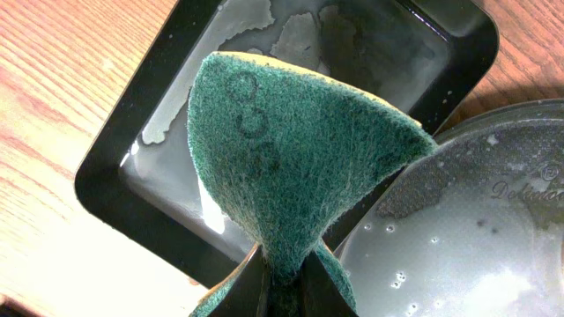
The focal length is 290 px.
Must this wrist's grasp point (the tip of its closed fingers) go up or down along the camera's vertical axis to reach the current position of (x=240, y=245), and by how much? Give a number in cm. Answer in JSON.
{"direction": "down", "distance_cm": 4.3}

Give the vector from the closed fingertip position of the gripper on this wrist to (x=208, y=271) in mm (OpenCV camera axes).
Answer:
(-61, 58, 137)

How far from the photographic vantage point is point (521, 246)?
0.815 feet

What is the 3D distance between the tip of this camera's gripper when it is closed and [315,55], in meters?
0.172

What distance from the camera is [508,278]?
0.254m

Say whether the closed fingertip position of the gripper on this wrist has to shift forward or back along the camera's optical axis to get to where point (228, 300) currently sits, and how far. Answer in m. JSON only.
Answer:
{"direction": "back", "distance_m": 0.035}

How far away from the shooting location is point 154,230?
230 millimetres

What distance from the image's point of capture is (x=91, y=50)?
0.224 metres

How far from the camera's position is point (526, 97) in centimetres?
22.9

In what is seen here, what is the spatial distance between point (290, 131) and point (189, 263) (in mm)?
197

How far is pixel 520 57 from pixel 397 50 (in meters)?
0.098

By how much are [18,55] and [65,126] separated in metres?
0.063

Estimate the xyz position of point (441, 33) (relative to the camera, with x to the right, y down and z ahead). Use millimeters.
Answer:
(119, -96, 215)

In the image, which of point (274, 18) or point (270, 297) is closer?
point (270, 297)

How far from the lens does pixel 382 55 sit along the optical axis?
0.726 ft

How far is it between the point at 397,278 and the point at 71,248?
29.7cm

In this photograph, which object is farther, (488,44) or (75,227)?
(75,227)

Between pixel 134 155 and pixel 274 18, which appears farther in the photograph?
pixel 134 155

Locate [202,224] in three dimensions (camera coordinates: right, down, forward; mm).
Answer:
(-72, 58, 252)

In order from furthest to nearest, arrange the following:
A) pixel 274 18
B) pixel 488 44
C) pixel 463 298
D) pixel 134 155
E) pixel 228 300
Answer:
pixel 463 298, pixel 134 155, pixel 274 18, pixel 488 44, pixel 228 300

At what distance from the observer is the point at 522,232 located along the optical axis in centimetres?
24.6

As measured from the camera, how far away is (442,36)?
0.709ft

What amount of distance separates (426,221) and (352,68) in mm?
144

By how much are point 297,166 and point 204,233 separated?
208 millimetres

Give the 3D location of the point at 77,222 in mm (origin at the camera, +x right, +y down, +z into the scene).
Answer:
(-186, 57, 254)

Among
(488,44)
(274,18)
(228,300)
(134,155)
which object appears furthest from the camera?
(134,155)

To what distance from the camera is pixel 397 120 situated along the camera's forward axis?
6.9 cm
